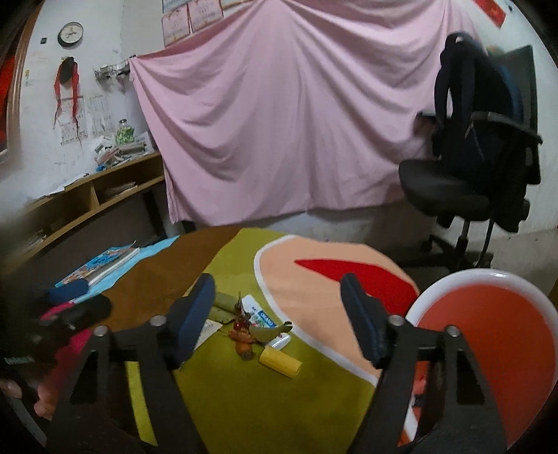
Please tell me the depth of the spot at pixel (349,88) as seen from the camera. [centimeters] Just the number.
75.8
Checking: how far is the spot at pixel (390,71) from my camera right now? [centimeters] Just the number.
66.8
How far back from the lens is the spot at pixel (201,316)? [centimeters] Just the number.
8.8
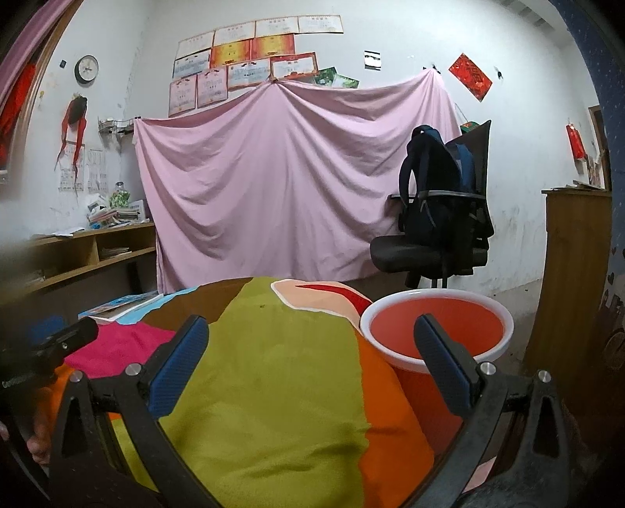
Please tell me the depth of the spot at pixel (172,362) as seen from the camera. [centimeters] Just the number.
7.3
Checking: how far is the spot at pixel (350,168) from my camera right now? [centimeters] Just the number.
120.7
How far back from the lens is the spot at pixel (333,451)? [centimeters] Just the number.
12.0
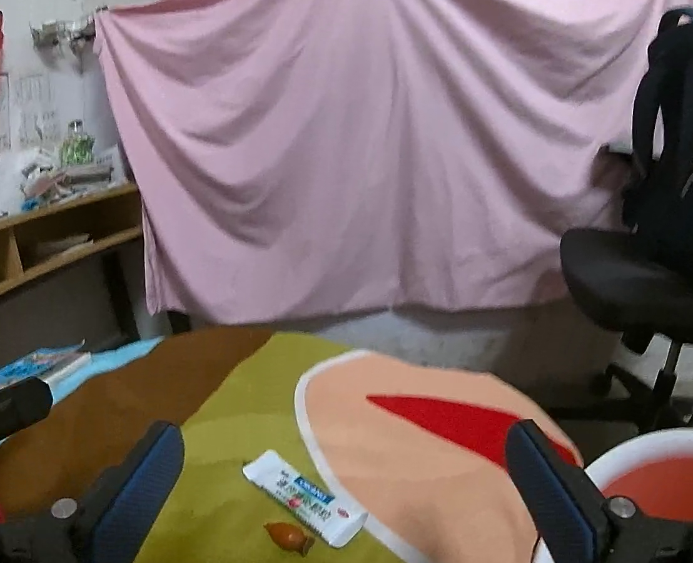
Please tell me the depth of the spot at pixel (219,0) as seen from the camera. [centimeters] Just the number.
87.1
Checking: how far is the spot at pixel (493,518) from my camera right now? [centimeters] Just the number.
15.4
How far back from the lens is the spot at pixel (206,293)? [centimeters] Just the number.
109.3
